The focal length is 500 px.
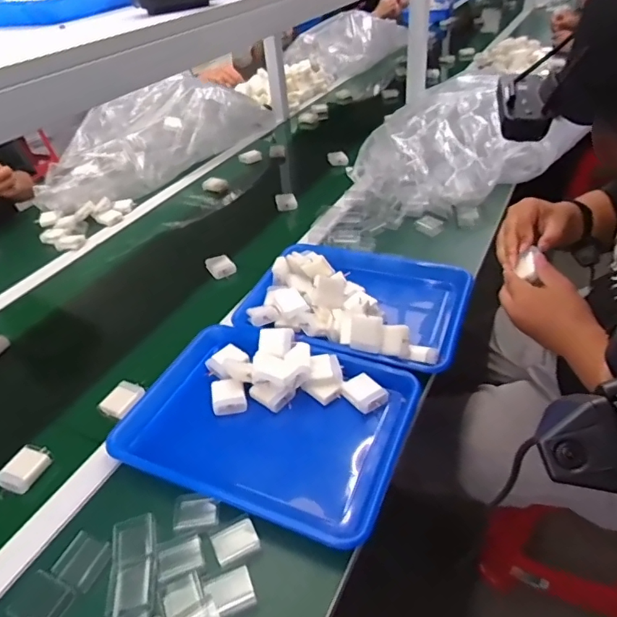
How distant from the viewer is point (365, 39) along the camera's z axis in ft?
5.905

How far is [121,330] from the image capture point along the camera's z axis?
1.486m

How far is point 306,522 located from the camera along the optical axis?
0.499 metres

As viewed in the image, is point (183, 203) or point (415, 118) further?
point (183, 203)

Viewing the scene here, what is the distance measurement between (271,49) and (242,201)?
0.442 meters

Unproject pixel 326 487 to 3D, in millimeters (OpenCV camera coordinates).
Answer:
(20, 207, 574)

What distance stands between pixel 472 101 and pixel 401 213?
340mm

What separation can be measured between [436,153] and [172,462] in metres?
0.787

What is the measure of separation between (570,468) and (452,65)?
189.0cm

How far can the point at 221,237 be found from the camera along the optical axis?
5.243 ft

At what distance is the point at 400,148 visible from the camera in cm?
105.8

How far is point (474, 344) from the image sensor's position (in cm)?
97.9

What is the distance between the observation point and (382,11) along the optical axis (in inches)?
89.36

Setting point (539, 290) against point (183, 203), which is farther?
point (183, 203)

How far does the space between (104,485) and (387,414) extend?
34.2 centimetres

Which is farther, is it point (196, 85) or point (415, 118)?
point (196, 85)

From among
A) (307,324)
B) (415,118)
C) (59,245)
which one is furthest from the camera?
(415,118)

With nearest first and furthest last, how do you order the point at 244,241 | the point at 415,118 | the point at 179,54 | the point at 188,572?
the point at 188,572 → the point at 415,118 → the point at 244,241 → the point at 179,54

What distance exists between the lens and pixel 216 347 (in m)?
0.716

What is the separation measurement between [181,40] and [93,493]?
6.655 feet

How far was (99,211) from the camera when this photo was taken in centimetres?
107.0

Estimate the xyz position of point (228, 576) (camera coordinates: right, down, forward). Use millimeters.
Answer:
(-76, 253, 468)

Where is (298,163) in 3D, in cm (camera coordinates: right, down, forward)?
(-3.1, -46.4, 158.3)
